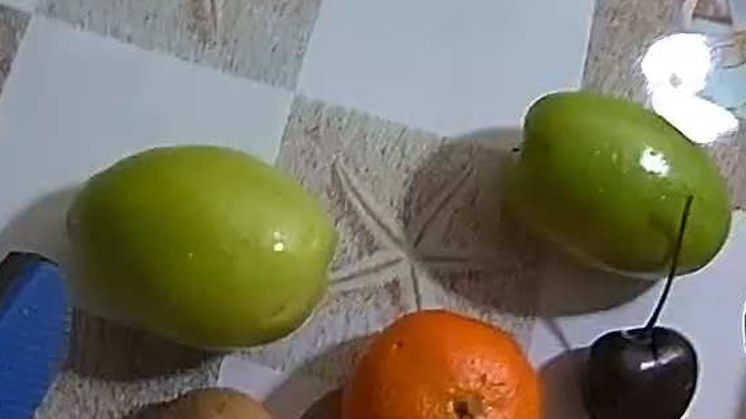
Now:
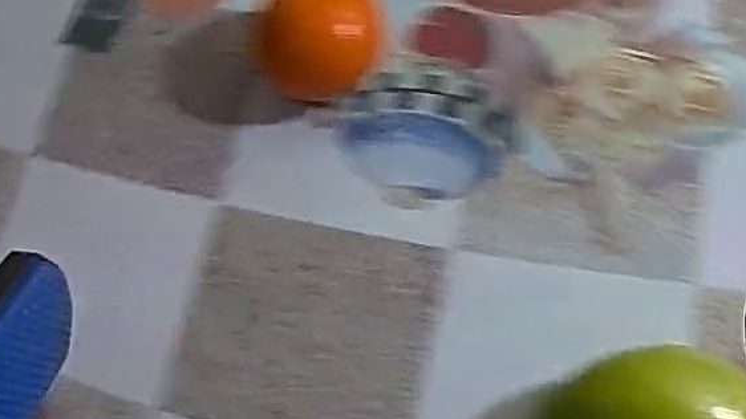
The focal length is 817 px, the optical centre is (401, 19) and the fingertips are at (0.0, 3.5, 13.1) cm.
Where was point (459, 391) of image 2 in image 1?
[17, 172]
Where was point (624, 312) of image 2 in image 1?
[202, 108]
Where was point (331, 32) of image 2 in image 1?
out of view
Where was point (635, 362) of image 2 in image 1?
[170, 159]
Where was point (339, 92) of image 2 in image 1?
out of view
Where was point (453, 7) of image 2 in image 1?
out of view
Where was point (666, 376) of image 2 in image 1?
[204, 181]
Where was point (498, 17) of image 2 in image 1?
out of view
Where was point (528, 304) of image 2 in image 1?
[101, 83]
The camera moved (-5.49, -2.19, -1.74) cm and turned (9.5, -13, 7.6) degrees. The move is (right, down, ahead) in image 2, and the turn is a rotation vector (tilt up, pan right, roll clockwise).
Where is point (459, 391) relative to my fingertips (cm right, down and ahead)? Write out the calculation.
In image 1: (17, 172)
Lens distortion: too large to triangulate
Estimated depth ≈ 18.8 cm
Right of the camera ≈ 1.5 cm
Down from the camera ≈ 9.3 cm
From the fingertips = (right, down, depth) − fingertips = (1.5, 9.3, 18.8) − (0.0, 3.5, 13.1) = (1.5, 5.8, 5.7) cm
Would closing now pinch that exact spot? no
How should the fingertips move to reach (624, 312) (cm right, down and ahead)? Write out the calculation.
In image 1: (202, 108)
Lens distortion: too large to triangulate
Estimated depth ≈ 19.4 cm
Right of the camera ≈ 5.7 cm
Down from the camera ≈ 7.5 cm
From the fingertips = (right, down, depth) − fingertips = (5.7, 7.5, 19.4) − (0.0, 3.5, 13.1) = (5.7, 4.0, 6.3) cm
Would closing now pinch that exact spot? no
